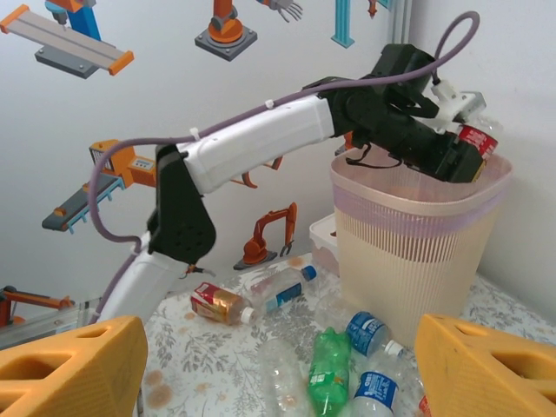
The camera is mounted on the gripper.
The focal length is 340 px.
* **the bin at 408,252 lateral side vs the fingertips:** right
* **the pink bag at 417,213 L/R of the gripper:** right
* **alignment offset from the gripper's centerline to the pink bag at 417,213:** right 0.182 m, then down 0.134 m
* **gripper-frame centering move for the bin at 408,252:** right 0.186 m, then down 0.202 m
